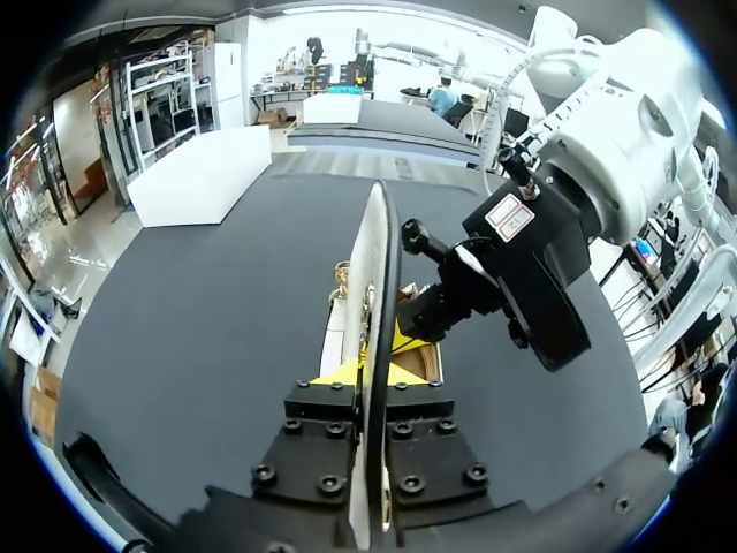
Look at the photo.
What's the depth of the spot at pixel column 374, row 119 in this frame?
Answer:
~140.6 centimetres.
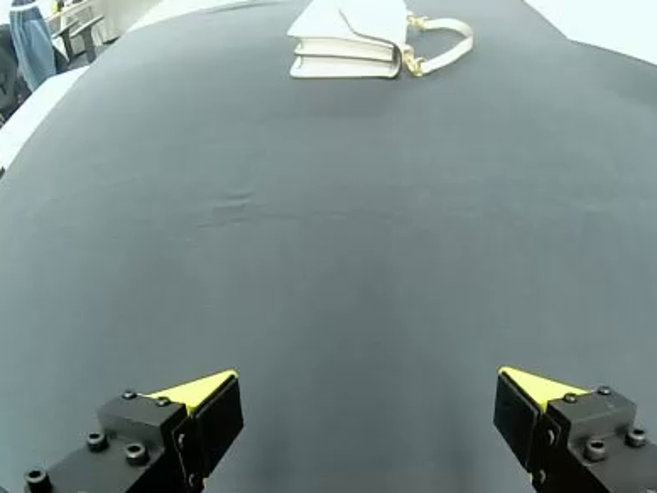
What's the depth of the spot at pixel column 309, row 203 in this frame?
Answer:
~28.2 centimetres.
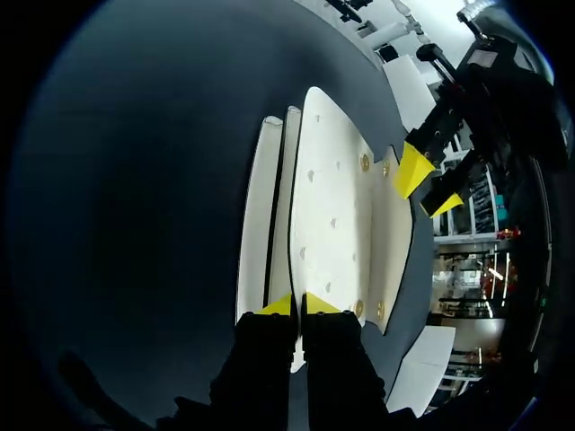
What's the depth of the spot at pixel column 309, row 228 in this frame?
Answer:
~12.7 centimetres.
